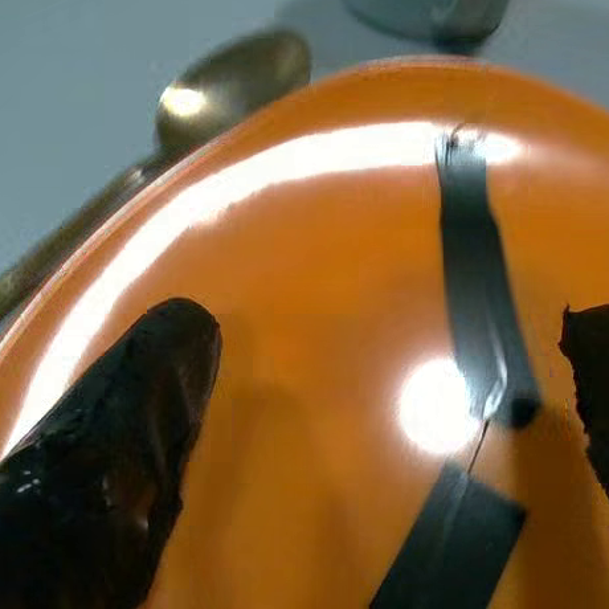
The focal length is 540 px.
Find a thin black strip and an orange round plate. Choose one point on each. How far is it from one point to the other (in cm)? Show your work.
Thin black strip: at (448, 567), depth ≈ 9.6 cm
Orange round plate: at (295, 227), depth ≈ 13.6 cm
Gap across the image ≈ 7.2 cm
Depth gap = 13.6 - 9.6 = 4.0 cm
Total distance = sqrt(gap across the image^2 + depth gap^2) = sqrt(7.2^2 + 4.0^2) = 8.2 cm
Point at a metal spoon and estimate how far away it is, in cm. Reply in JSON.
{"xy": [262, 66], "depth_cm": 16.2}
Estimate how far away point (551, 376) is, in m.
0.12
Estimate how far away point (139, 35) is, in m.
0.19
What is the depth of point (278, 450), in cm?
10.6
